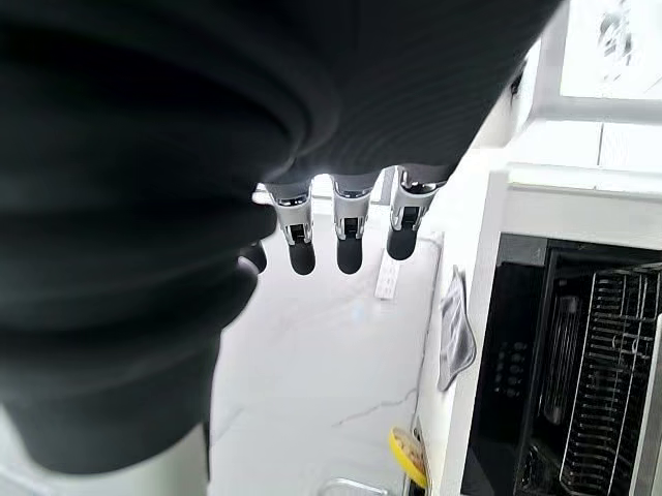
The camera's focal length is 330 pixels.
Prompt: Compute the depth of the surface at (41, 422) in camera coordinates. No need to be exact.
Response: 6 cm

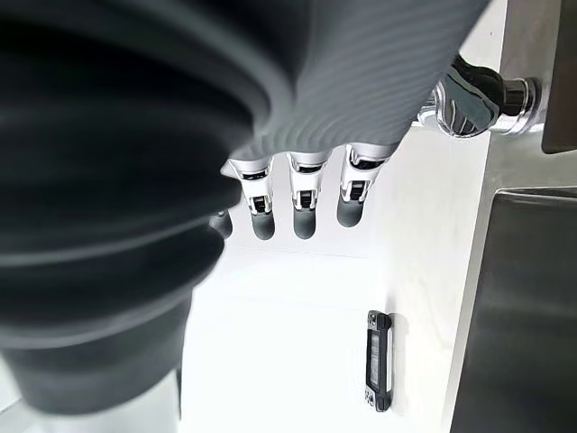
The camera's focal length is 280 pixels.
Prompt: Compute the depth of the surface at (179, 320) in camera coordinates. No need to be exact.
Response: 7 cm

